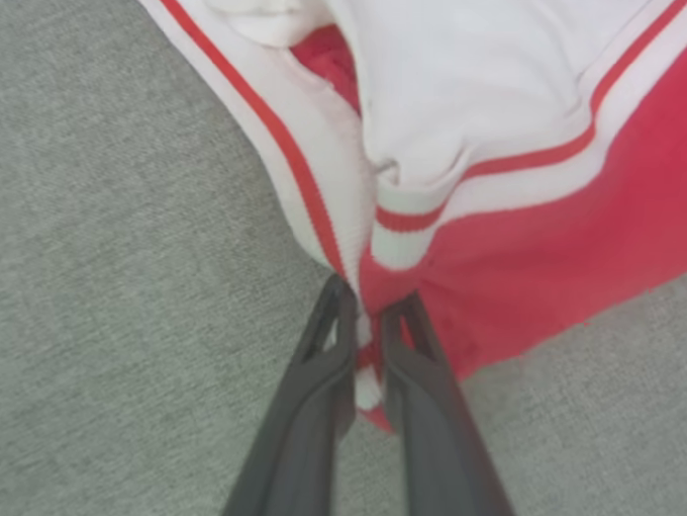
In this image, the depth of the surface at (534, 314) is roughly 14.1 centimetres.
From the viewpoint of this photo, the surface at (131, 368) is 13.7 centimetres away.
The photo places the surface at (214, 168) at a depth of 13.8 centimetres.
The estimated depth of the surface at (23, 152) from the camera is 13.7 centimetres.
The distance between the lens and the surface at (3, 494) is 13.7 centimetres.
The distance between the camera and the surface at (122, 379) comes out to 13.7 centimetres.
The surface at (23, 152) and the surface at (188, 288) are 5.7 centimetres apart.
